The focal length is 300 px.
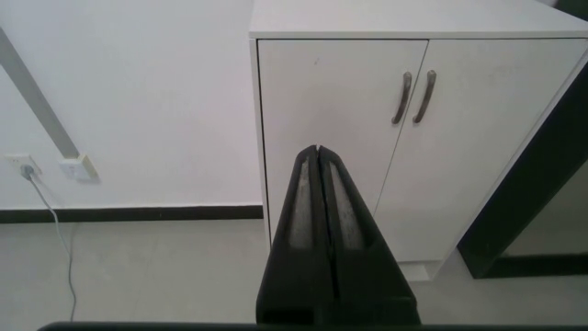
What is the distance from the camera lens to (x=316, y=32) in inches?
14.90

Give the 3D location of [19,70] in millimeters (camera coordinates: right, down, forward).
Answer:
(-601, -218, 662)

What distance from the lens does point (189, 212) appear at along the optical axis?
1.012 meters

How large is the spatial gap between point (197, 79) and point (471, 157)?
60.1 cm

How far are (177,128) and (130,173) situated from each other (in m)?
0.237

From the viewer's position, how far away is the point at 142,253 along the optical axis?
955 mm

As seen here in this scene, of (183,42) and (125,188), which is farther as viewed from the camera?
(125,188)

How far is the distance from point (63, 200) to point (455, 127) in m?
1.117

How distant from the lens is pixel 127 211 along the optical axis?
0.997 metres

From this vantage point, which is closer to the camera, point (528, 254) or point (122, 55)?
point (122, 55)

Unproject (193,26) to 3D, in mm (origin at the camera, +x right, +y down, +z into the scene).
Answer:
(-206, -298, 625)

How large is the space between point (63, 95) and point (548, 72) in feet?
3.166

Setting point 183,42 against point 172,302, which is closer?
point 183,42

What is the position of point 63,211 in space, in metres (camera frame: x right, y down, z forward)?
(-0.753, 0.138, 0.988)

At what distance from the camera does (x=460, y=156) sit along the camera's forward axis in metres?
0.552

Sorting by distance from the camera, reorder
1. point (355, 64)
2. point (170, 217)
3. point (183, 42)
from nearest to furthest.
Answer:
1. point (355, 64)
2. point (183, 42)
3. point (170, 217)

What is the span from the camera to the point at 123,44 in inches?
25.28

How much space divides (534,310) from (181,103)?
1.155 metres

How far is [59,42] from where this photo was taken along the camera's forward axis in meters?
0.634

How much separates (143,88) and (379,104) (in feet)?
1.820

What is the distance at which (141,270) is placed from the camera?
0.919 metres

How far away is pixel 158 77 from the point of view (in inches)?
27.35

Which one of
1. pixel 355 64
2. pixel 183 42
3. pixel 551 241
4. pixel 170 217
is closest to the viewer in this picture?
pixel 355 64
